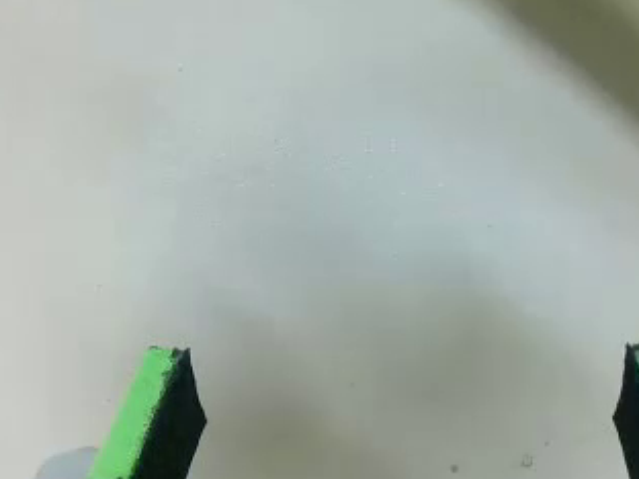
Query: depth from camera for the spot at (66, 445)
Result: 245 millimeters
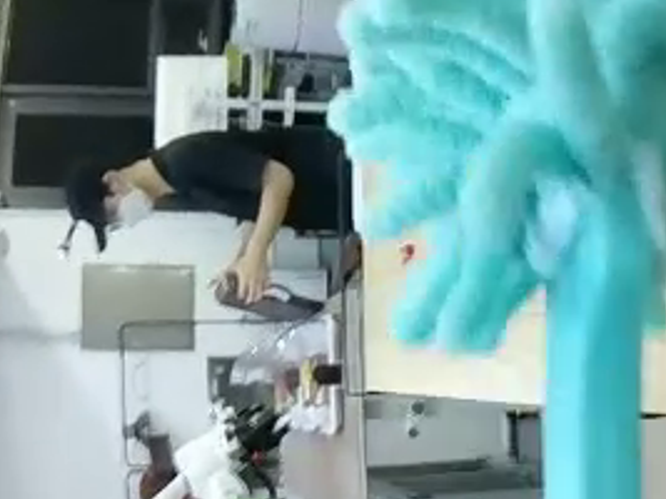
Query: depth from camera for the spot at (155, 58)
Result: 6382 millimeters
